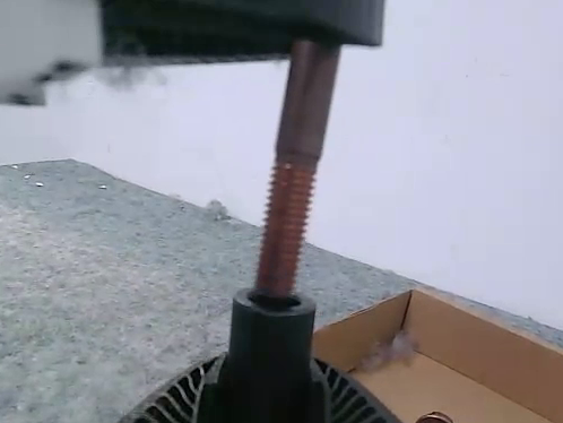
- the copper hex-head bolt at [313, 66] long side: 5.0 centimeters
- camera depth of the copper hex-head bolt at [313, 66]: 8.8 centimeters
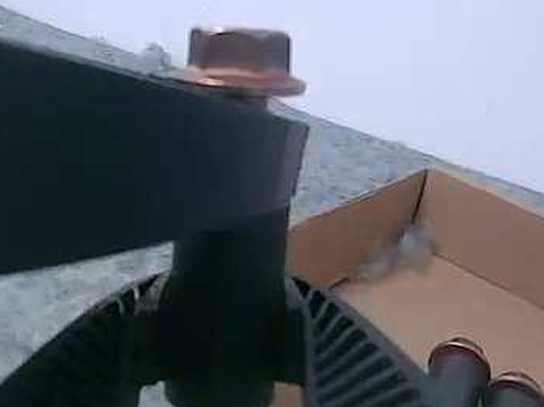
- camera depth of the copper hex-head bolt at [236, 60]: 10.8 centimeters
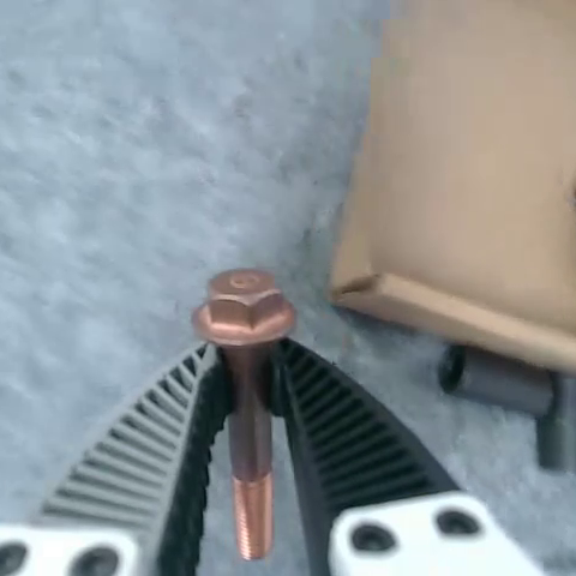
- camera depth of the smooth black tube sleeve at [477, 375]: 17.7 centimeters
